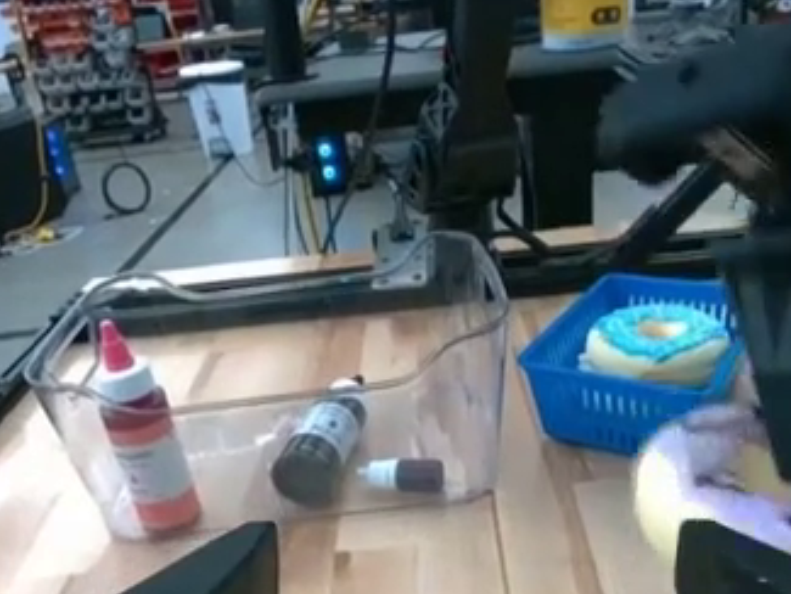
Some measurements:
Operator: Imagine showing someone this image flipped left-to-right; which object would they see farther right, the small red-capped bottle at (144, 434) or the darker bottle at (320, 444)?
Robot: The small red-capped bottle.
Operator: If this photo were printed across a two-page spread, which page would the small red-capped bottle at (144, 434) be on, right or left?
Robot: Left.
